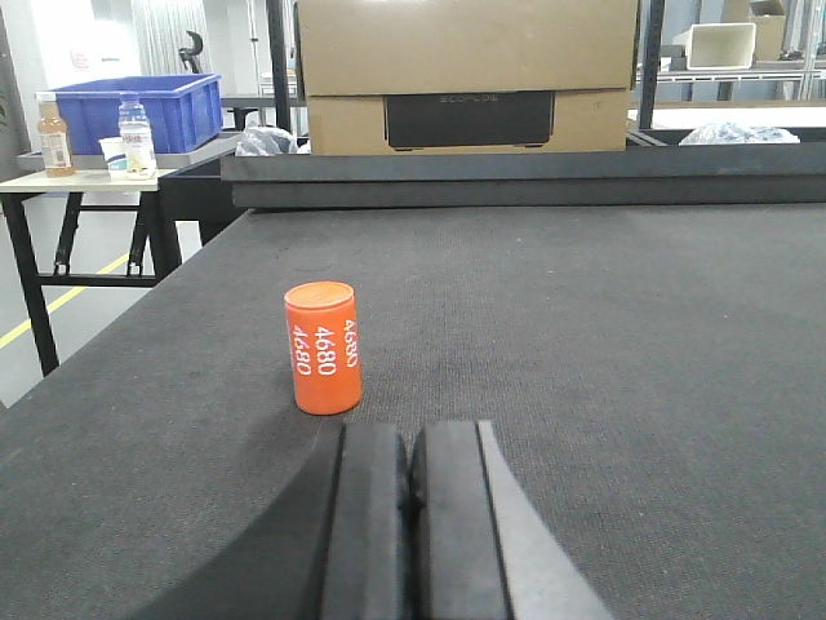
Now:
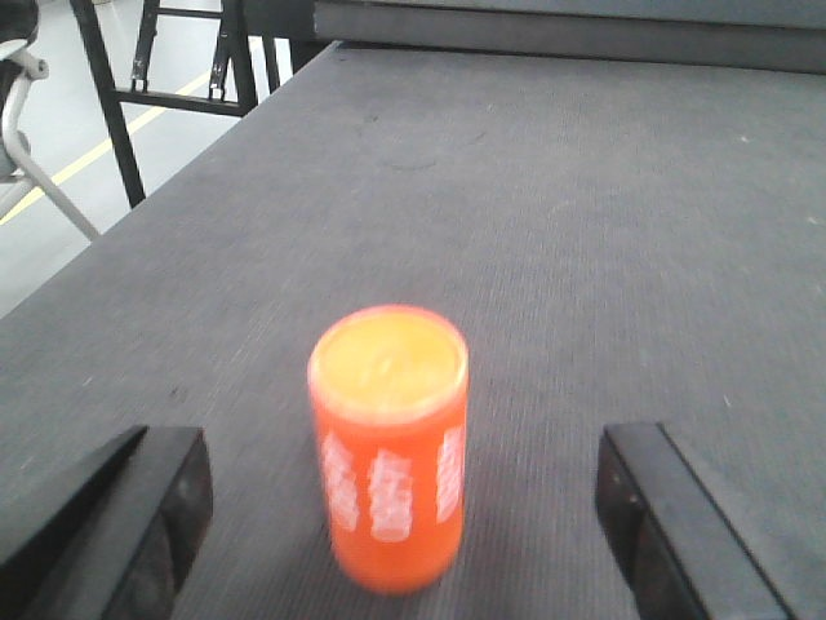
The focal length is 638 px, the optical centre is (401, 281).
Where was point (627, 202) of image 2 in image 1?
[448, 273]
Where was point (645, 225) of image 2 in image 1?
[458, 281]
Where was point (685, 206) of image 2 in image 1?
[482, 271]
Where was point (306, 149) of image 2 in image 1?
[244, 267]
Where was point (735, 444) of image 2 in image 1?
[496, 355]
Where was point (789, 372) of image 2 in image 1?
[527, 329]
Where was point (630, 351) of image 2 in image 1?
[447, 330]
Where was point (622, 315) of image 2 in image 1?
[444, 318]
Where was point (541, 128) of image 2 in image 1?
[396, 244]
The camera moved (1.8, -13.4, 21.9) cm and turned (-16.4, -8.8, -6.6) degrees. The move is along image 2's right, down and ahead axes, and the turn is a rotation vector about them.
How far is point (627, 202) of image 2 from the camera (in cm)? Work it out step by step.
Same point in image 1: (448, 273)
Lens distortion: small
With the camera's turn undone = (448, 273) rotated by (16.4, 8.8, 6.6) degrees = (565, 94)
Disparity in y = 94 - 202 = -108 px
Pixels from centre = 94 - 281 = -187 px
Depth = (focal length * move down - pixels from centre * move ahead) / disparity = (638 * (-13.4) - (-187) * 21.9) / (-108) = (-8549.2 - (-4095.3)) / (-108) = -4453.9 / (-108) = 41.2 cm
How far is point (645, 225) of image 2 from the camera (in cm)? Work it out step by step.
Same point in image 1: (458, 281)
Lens distortion: small
With the camera's turn undone = (458, 281) rotated by (16.4, 8.8, 6.6) degrees = (575, 104)
Disparity in y = 104 - 225 = -121 px
Pixels from centre = 104 - 281 = -177 px
Depth = (focal length * move down - pixels from centre * move ahead) / disparity = (638 * (-13.4) - (-177) * 21.9) / (-121) = (-8549.2 - (-3876.3)) / (-121) = -4672.9 / (-121) = 38.6 cm
